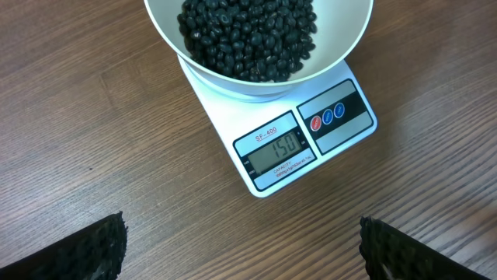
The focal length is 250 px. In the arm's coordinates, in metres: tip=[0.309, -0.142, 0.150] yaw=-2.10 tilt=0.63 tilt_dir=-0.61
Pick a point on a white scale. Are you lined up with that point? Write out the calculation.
White scale: pixel (283, 132)
Going straight down, the gripper lands at: (239, 201)
Error right in the image ≈ 0.042 m
Error up in the image ≈ 0.066 m
Image right, in the arm's axes = (cos(yaw), sin(yaw)) = (cos(-2.10), sin(-2.10)) = (-0.505, -0.863)
Image up, in the arm's axes = (-sin(yaw), cos(yaw)) = (0.863, -0.505)
Move = error right * image right + error up * image up = 0.042 * (-0.505, -0.863) + 0.066 * (0.863, -0.505) = (0.036, -0.070) m
Goal = tip + move = (0.309, -0.142) + (0.036, -0.070) = (0.345, -0.212) m
Distance to move = sqrt(0.036^2 + (-0.070)^2) = 0.079 m
Lined up (within 0.02 m)? 0.079 >= 0.02, so no
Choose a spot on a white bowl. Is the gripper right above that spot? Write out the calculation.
White bowl: pixel (344, 15)
Going straight down, the gripper lands at: (239, 201)
Error right in the image ≈ 0.085 m
Error up in the image ≈ 0.156 m
Image right, in the arm's axes = (cos(yaw), sin(yaw)) = (cos(-2.10), sin(-2.10)) = (-0.505, -0.863)
Image up, in the arm's axes = (-sin(yaw), cos(yaw)) = (0.863, -0.505)
Move = error right * image right + error up * image up = 0.085 * (-0.505, -0.863) + 0.156 * (0.863, -0.505) = (0.092, -0.152) m
Goal = tip + move = (0.309, -0.142) + (0.092, -0.152) = (0.401, -0.294) m
Distance to move = sqrt(0.092^2 + (-0.152)^2) = 0.178 m
Lined up (within 0.02 m)? 0.178 >= 0.02, so no
